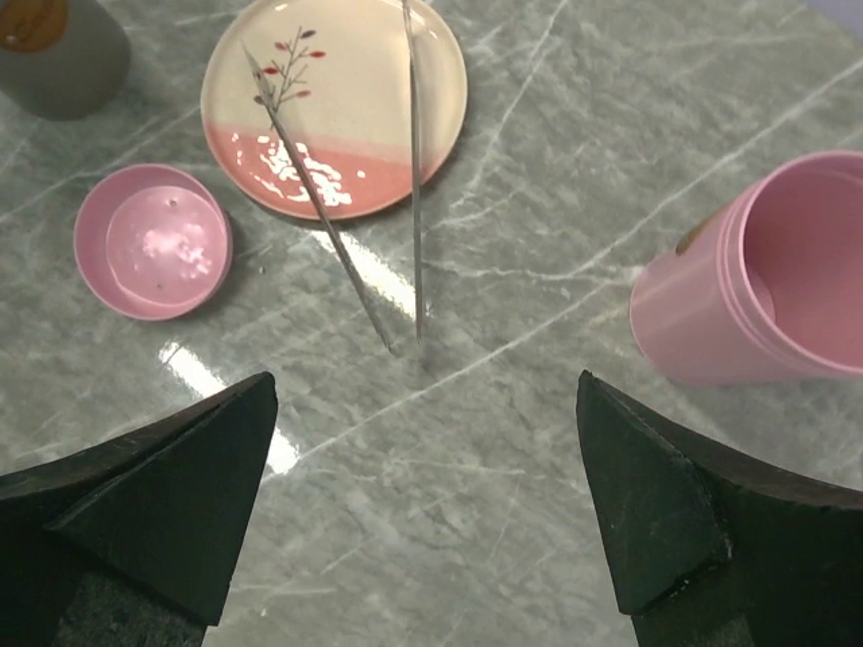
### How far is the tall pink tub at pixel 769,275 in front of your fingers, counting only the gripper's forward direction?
Along where the gripper points, the separation between its tips and the tall pink tub at pixel 769,275 is 19 centimeters.

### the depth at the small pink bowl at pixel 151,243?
The depth of the small pink bowl at pixel 151,243 is 40 centimeters.

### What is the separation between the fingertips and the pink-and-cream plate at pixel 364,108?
The gap between the jaw tips and the pink-and-cream plate at pixel 364,108 is about 33 centimeters.

